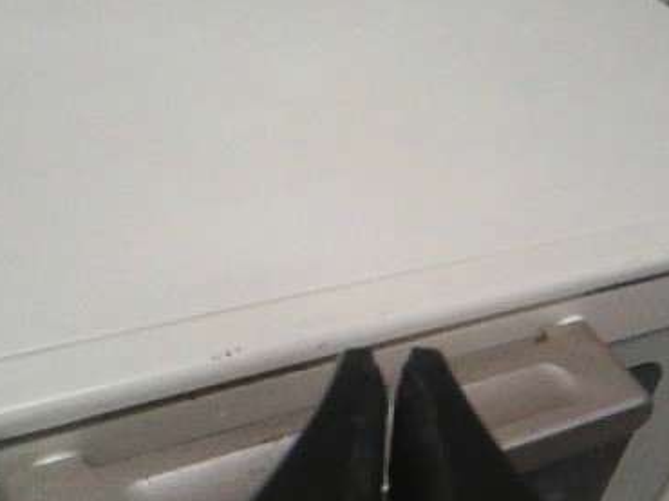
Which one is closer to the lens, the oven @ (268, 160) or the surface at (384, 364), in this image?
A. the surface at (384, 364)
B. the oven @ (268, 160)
A.
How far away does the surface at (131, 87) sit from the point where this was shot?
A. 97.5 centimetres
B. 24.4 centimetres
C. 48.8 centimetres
B.
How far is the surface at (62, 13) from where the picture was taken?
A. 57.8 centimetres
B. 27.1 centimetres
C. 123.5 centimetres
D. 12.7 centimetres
B.
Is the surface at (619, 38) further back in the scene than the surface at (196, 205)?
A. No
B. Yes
B.
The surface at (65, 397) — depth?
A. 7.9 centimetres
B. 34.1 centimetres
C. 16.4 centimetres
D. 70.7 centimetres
C.
